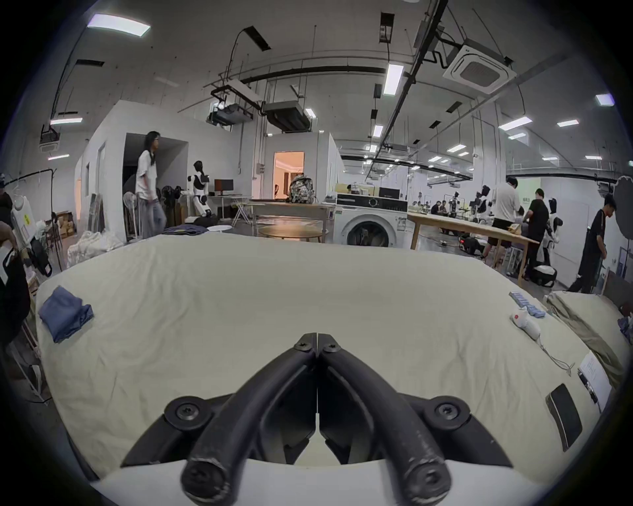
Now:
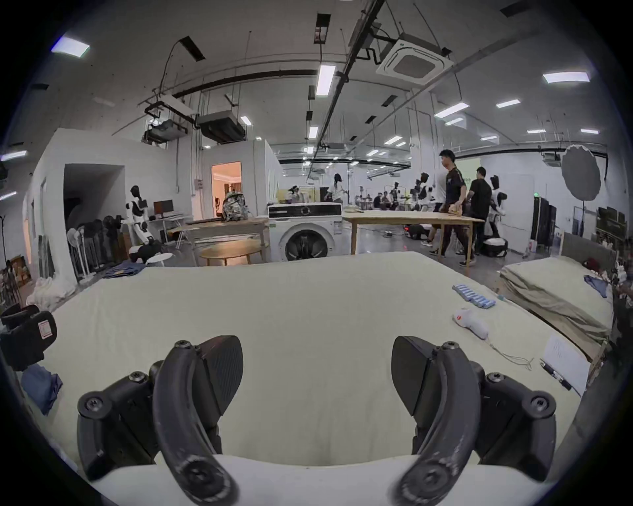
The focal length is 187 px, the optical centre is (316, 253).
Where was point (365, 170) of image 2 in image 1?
[425, 176]
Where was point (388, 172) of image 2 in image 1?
[448, 182]
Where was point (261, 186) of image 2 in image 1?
[322, 178]
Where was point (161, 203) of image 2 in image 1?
[222, 182]
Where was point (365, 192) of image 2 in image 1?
[423, 199]
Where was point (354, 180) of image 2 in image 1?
[414, 185]
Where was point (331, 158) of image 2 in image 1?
[392, 159]
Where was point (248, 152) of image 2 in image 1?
[312, 143]
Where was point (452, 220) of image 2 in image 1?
[510, 236]
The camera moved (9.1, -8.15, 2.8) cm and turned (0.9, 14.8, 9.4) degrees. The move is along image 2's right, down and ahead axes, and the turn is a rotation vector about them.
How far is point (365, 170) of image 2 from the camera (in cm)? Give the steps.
In image 1: (425, 176)
Lens distortion: too large to triangulate
Depth: about 782.8 cm
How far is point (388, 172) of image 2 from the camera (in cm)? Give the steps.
In image 1: (448, 182)
Lens distortion: too large to triangulate
Depth: about 770.4 cm
